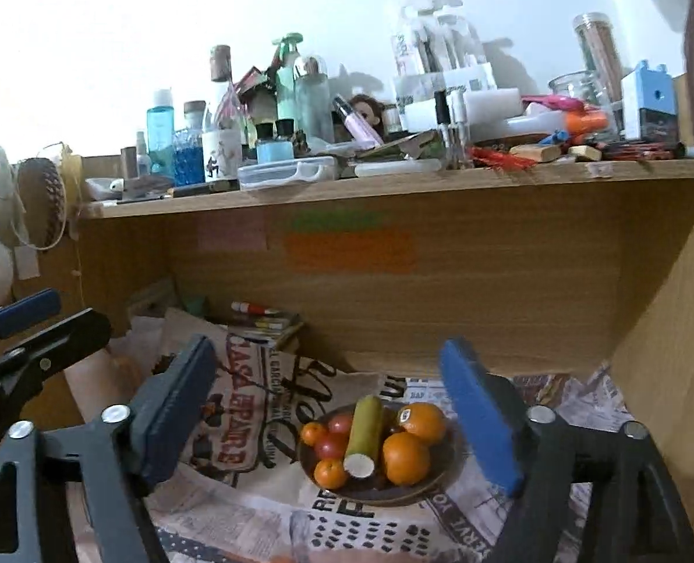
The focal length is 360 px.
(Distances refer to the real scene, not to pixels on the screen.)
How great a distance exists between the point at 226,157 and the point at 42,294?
23.2 cm

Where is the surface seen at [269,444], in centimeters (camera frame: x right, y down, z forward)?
(-10.1, 22.4, 44.8)

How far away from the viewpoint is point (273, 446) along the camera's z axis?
1.461 ft

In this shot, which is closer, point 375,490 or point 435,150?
point 435,150

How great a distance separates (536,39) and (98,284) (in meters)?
0.75

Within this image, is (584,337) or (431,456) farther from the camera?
(584,337)

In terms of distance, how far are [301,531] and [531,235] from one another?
454 millimetres

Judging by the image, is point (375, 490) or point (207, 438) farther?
point (207, 438)

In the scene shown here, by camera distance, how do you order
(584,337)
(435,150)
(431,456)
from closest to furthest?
(435,150) < (431,456) < (584,337)

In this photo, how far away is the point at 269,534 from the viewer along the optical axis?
0.30 m

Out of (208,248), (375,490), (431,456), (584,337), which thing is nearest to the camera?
(375,490)

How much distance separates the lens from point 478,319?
499 millimetres

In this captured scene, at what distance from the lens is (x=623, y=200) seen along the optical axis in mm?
377

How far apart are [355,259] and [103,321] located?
1.365 feet

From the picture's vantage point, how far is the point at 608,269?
41.3cm

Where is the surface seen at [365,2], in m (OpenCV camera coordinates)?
(0.035, -0.409, 0.414)

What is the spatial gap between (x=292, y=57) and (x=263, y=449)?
0.52 m

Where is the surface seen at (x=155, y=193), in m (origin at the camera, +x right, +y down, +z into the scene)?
(-0.236, -0.105, 0.391)

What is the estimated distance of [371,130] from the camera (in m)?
0.38

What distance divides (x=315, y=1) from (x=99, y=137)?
0.57 m

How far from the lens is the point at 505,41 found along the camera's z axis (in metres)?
0.38

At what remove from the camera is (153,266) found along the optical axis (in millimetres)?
600

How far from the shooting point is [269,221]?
1.817 ft
